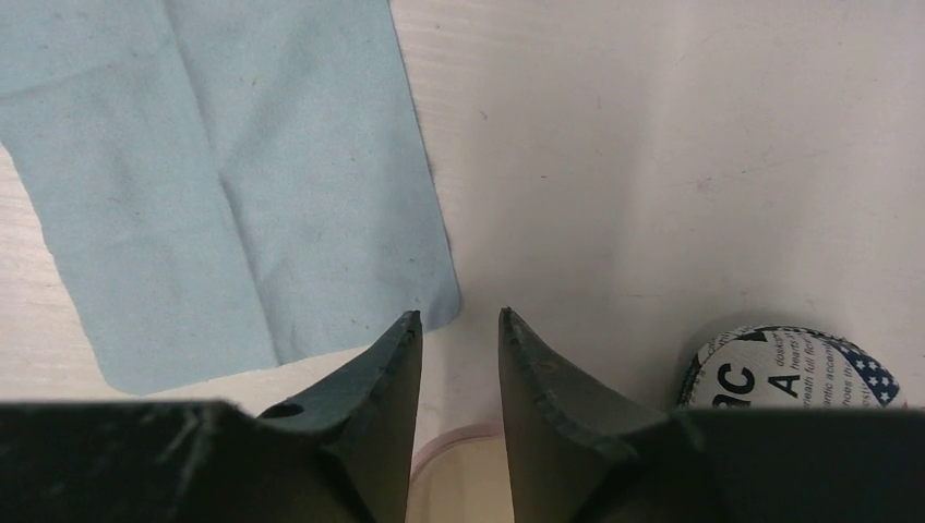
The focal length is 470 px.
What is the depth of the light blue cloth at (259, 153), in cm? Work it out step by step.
True size ≈ 13.4 cm
Edges: (35, 207), (415, 117)
Apparent size = √((415 - 35)² + (207 - 117)²) = 391 px
Distance from the camera = focal length × true size / apparent size = 470 × 13.4 / 391 = 16.1 cm
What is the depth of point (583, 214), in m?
0.157
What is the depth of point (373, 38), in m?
0.148
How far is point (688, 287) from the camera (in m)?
0.161
